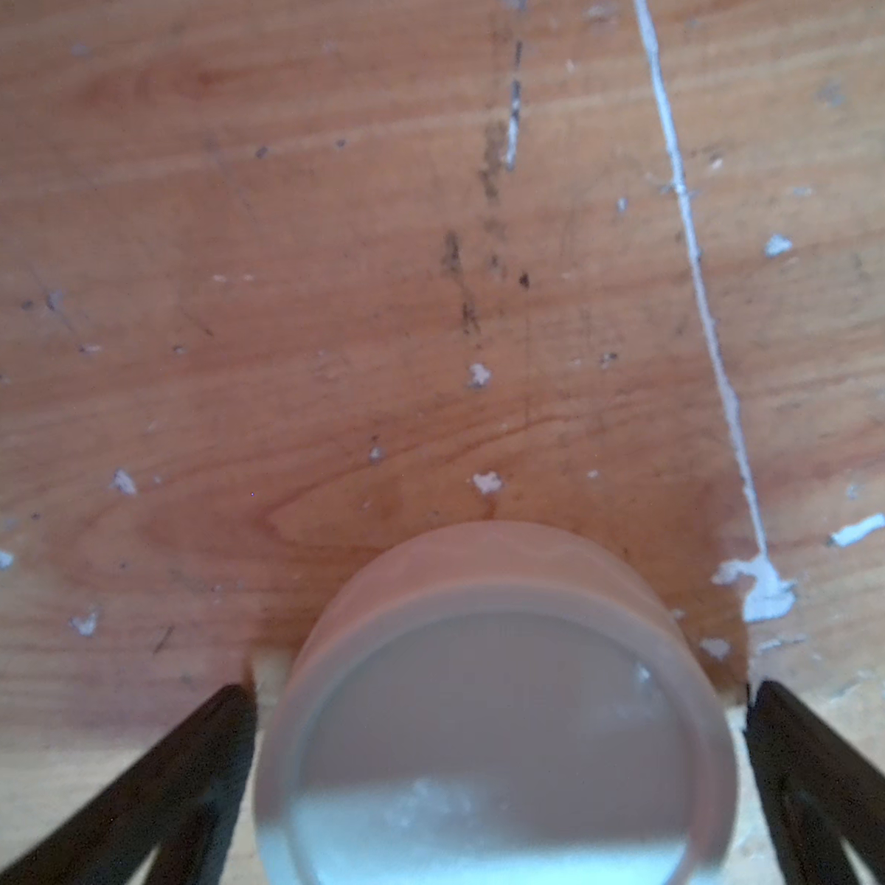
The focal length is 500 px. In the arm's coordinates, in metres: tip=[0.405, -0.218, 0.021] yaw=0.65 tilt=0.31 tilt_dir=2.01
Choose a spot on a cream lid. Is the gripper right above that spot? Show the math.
Cream lid: at (495, 736)
Spot straight below the gripper: (495, 709)
Gap right in the picture ~ -0.001 m
Gap up in the picture ~ 0.008 m (measured parallel to the ground, though from here the point appears below the landing spot)
Picture right, in the arm's axes = (cos(yaw), sin(yaw)) = (cos(0.65), sin(0.65)) = (0.796, 0.605)
Picture up, in the arm's axes = (-sin(yaw), cos(yaw)) = (-0.605, 0.796)
Move = gap right * picture right + gap up * picture up = -0.001 * (0.796, 0.605) + 0.008 * (-0.605, 0.796) = (-0.006, 0.006) m
Goal = tip + move = (0.405, -0.218) + (-0.006, 0.006) = (0.399, -0.212) m
Length of the move = sqrt((-0.006)**2 + 0.006**2) = 0.008 m
Lined up (within 0.02 m)? 0.008 < 0.02, so yes
